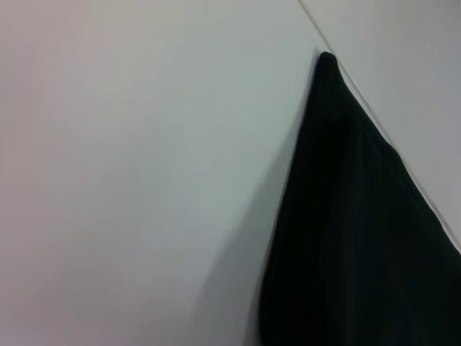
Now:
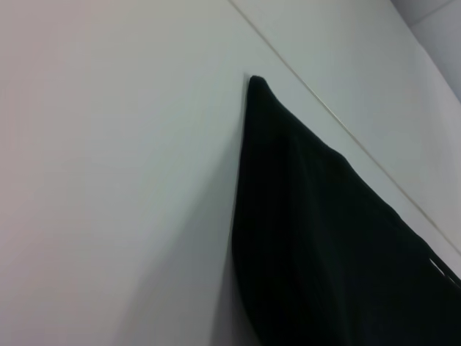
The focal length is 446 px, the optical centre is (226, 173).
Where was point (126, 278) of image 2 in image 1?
out of view
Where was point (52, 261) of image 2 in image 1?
out of view
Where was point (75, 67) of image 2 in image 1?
out of view
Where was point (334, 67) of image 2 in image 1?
[359, 8]
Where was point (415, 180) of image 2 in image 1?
[434, 165]
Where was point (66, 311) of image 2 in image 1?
out of view
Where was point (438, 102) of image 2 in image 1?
out of view
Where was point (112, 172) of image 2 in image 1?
out of view
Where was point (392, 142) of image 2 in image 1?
[415, 116]
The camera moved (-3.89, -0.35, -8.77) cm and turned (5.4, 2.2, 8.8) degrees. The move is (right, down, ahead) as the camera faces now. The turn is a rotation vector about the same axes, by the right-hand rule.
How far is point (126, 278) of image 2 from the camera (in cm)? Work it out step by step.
Match in image 1: out of view, so can't triangulate
Estimated depth ≈ 18.5 cm
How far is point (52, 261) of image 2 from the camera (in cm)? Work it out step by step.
Match in image 1: out of view, so can't triangulate
Estimated depth ≈ 16.3 cm
